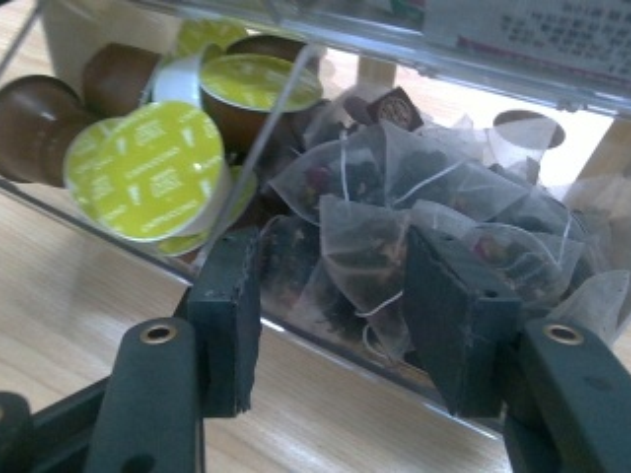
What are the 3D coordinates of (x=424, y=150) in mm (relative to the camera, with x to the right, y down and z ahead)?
(40, -32, 161)

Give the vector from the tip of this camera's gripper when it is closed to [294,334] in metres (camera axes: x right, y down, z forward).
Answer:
(-0.010, 0.020, 0.013)

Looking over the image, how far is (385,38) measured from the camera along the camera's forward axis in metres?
0.125

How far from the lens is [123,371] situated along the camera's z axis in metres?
0.059

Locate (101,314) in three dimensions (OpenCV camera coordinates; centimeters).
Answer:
(-10.9, 4.0, 21.2)

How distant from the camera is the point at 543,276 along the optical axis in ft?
0.471

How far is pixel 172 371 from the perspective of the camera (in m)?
0.060

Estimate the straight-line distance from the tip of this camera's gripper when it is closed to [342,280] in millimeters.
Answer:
43

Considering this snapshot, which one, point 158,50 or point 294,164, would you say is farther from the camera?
point 158,50

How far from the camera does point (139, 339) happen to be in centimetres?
6.6

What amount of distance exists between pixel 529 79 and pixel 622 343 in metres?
0.163

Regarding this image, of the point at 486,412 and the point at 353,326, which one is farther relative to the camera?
the point at 353,326

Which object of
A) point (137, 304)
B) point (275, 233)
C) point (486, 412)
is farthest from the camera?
point (137, 304)

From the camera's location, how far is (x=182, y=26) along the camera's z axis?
21.2 cm

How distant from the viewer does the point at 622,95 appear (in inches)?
4.15

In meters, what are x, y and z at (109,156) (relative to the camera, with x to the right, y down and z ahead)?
(-0.077, -0.030, 0.155)

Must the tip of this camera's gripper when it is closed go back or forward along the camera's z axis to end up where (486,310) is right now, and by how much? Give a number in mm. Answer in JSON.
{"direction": "back", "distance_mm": 39}

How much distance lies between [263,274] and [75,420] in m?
0.109

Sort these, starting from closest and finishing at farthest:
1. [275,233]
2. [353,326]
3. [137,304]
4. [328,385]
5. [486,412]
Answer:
[486,412] < [353,326] < [275,233] < [328,385] < [137,304]

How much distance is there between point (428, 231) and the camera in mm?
101

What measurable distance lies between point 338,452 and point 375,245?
8.8 cm

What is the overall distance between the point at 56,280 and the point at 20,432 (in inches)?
7.94

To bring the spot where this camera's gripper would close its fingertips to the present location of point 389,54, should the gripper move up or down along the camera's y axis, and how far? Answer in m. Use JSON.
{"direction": "up", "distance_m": 0.062}

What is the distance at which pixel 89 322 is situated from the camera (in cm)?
20.9

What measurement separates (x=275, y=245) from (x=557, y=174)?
0.217m

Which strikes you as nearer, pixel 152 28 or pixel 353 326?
pixel 353 326

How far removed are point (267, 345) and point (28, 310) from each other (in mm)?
126
